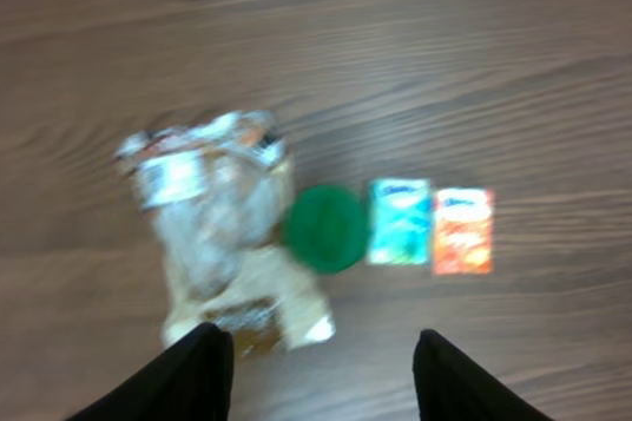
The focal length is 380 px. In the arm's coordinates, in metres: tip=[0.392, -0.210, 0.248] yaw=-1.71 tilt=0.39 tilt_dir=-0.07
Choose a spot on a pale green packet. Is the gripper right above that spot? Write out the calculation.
Pale green packet: at (400, 196)
Where the gripper would land: (324, 240)
Error right in the picture ≈ 0.064 m
Error up in the picture ≈ 0.031 m
Picture right, in the arm's axes = (cos(yaw), sin(yaw)) = (cos(-1.71), sin(-1.71)) = (-0.139, -0.990)
Picture up, in the arm's axes = (-sin(yaw), cos(yaw)) = (0.990, -0.139)
Move = error right × picture right + error up × picture up = 0.064 × (-0.139, -0.990) + 0.031 × (0.990, -0.139) = (0.022, -0.068) m
Goal = tip + move = (0.392, -0.210) + (0.022, -0.068) = (0.414, -0.278) m
Distance to move = √(0.022² + (-0.068)²) = 0.071 m
Lined up (within 0.02 m)? 0.071 ≥ 0.02, so no
